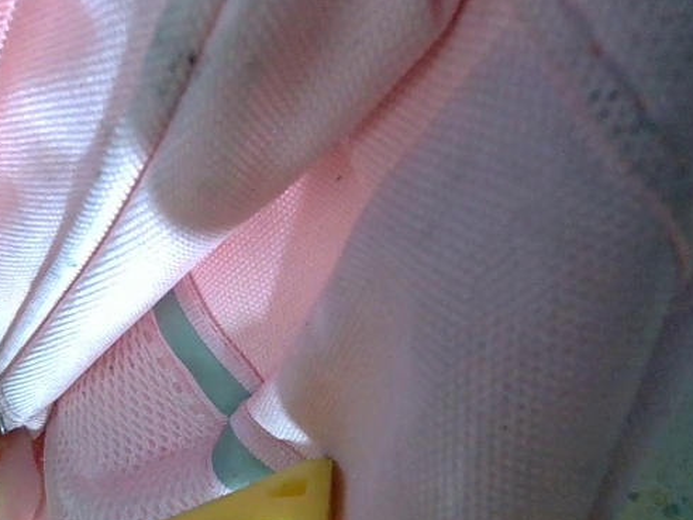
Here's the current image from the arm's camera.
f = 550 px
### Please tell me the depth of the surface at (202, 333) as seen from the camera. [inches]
4.3 in

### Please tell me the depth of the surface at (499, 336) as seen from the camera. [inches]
2.5 in

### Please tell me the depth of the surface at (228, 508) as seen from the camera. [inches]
2.8 in

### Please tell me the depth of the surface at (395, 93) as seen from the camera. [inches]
3.0 in

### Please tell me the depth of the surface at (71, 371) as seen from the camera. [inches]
4.8 in

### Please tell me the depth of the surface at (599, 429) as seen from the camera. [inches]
2.5 in

